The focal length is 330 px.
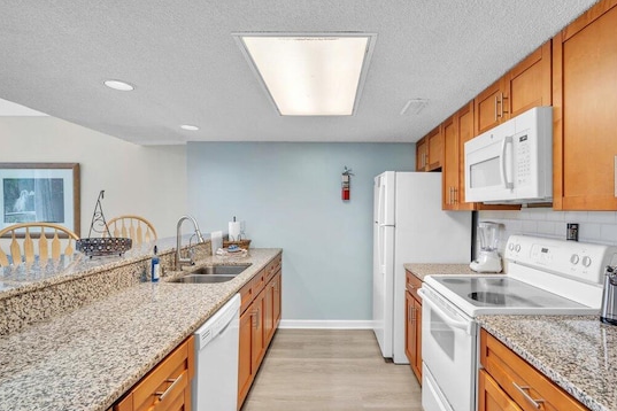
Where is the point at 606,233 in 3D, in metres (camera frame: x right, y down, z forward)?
(1.42, 0.13, 1.51)

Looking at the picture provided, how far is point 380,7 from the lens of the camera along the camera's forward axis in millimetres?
1258

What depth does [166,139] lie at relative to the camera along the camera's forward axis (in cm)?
394

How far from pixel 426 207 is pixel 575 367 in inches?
80.0

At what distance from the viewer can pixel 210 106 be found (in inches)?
100

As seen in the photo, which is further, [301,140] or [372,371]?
[301,140]

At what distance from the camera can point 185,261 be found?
8.38 feet

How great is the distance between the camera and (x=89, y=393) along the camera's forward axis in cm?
83

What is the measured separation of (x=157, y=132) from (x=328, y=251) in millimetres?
2178

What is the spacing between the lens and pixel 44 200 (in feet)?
15.1

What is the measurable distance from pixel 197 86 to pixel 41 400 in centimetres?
179

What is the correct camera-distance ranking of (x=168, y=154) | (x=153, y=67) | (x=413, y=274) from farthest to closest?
(x=168, y=154), (x=413, y=274), (x=153, y=67)

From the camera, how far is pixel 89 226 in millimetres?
4619

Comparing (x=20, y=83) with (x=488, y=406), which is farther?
(x=20, y=83)

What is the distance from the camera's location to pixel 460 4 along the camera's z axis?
122 centimetres

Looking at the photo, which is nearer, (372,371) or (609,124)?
(609,124)

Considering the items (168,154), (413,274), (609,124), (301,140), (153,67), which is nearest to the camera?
(609,124)

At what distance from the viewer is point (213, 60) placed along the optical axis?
1.75 m

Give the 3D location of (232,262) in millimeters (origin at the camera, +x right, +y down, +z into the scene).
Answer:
(-647, 494, 2928)

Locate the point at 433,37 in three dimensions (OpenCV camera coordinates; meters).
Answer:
(0.55, -0.73, 1.44)

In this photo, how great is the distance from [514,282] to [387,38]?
1.58 meters

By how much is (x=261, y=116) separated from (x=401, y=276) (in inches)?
71.1

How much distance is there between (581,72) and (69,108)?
3.20 m
